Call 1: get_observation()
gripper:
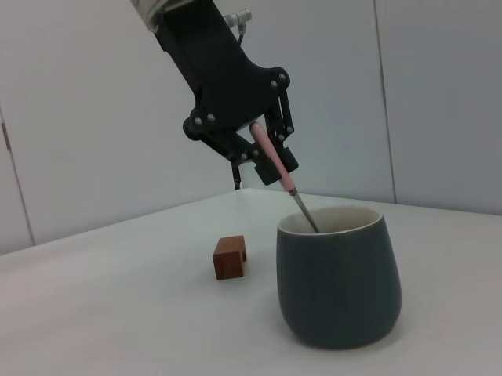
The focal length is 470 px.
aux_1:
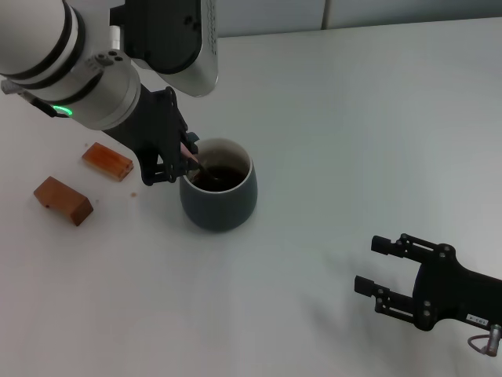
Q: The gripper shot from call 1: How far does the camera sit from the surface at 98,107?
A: 35.3 inches or so.
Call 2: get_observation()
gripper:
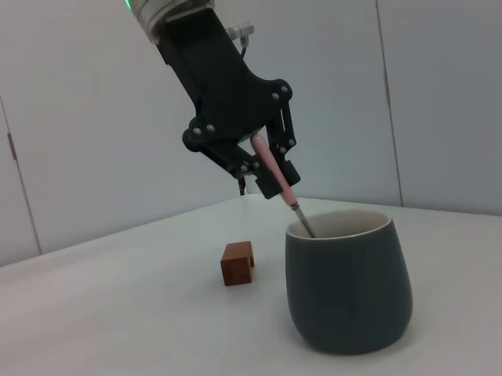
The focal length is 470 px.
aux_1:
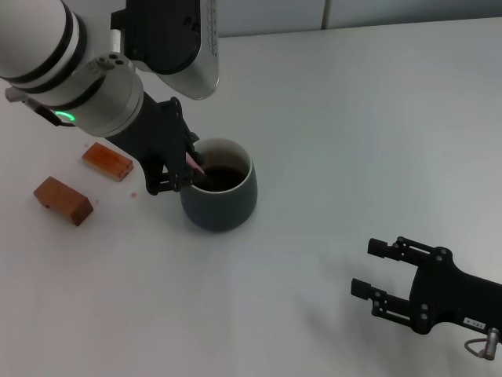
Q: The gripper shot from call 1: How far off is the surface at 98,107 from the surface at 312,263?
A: roughly 26.7 inches
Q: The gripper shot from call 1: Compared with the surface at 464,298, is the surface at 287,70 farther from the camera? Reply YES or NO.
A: YES
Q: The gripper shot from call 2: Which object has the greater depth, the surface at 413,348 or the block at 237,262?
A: It's the block at 237,262.
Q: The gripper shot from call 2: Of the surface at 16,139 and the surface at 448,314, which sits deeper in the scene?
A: The farther one is the surface at 16,139.
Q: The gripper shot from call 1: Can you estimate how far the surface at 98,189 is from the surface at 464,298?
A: I get 27.7 inches.
